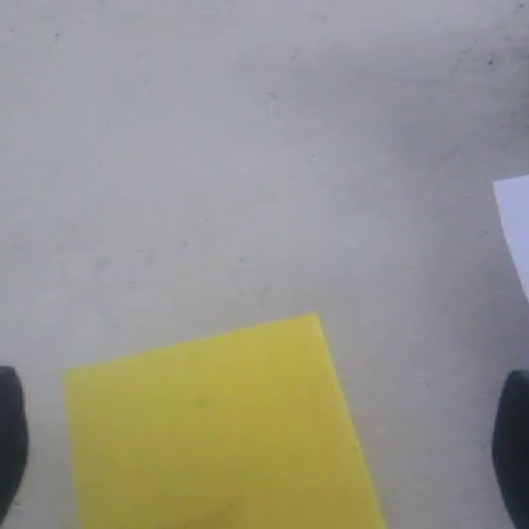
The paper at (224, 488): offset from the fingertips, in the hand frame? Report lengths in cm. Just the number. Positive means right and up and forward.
[-0.9, -1.9, 0.3]
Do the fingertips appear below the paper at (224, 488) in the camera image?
no
